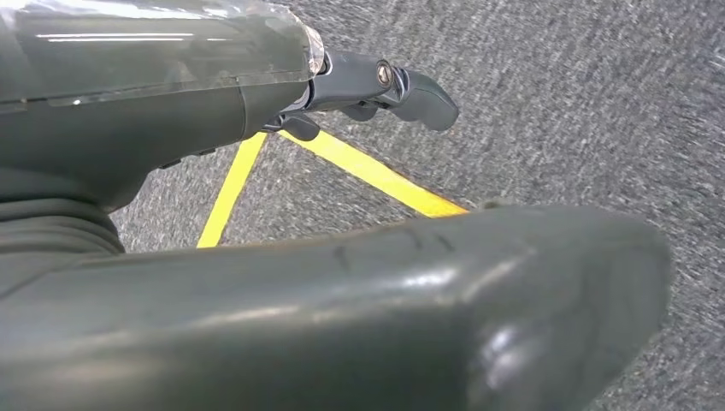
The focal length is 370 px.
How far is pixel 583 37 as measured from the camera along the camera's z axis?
0.205 m

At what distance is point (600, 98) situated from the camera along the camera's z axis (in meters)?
0.206

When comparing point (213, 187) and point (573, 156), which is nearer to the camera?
point (573, 156)

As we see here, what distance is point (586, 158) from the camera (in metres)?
0.213

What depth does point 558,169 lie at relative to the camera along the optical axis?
220mm

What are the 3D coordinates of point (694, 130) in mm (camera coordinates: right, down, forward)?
(175, -41, 193)

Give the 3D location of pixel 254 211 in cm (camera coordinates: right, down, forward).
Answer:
(-9.0, 0.2, 30.9)

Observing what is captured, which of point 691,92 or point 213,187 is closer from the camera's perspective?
point 691,92

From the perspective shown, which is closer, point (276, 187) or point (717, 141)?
point (717, 141)

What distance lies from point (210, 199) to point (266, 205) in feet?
0.198

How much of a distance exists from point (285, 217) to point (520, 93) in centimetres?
19.0

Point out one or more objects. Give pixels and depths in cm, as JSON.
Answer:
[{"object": "floor", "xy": [598, 103], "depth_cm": 20.7}]

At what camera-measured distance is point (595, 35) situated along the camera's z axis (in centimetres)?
20.3

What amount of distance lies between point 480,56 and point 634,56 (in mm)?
80

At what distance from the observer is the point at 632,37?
0.197 m

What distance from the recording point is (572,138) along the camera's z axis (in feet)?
0.704

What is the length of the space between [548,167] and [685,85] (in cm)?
7.6

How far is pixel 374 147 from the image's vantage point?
0.262 meters
